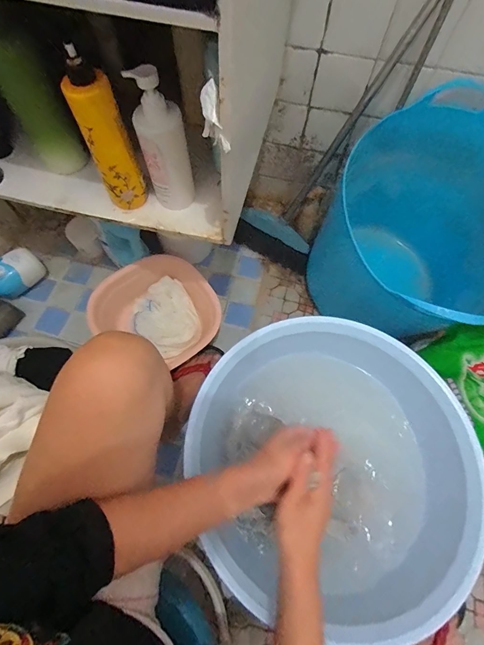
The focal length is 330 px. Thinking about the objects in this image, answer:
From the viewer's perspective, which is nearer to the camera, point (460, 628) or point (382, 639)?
point (382, 639)

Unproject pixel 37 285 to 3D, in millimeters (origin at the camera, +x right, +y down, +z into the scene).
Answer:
(-555, -102, 861)

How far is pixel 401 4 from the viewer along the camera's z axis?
559mm

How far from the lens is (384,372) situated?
0.538 m

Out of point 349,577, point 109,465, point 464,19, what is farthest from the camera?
point 464,19

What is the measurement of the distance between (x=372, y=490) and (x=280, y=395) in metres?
0.203

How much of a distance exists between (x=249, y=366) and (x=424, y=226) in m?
0.593

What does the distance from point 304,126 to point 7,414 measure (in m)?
0.863

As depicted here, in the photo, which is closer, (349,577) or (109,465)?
(109,465)

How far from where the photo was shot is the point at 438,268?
797 mm

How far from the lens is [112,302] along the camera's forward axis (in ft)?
2.588

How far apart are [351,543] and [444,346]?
34.9cm

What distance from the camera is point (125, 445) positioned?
337 millimetres

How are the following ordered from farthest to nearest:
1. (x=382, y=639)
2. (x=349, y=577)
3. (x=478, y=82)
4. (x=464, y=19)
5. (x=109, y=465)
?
1. (x=478, y=82)
2. (x=464, y=19)
3. (x=349, y=577)
4. (x=382, y=639)
5. (x=109, y=465)

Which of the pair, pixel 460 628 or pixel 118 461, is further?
pixel 460 628

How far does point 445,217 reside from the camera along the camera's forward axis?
770 mm

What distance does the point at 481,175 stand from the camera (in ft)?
2.312

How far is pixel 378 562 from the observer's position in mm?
461

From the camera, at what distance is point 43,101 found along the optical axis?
527 millimetres

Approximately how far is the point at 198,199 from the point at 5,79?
324mm

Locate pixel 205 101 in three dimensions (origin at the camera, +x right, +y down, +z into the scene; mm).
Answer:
(-37, -221, 316)

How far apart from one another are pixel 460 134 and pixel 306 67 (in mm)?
359

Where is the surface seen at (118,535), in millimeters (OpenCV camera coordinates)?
(-122, 208, 324)
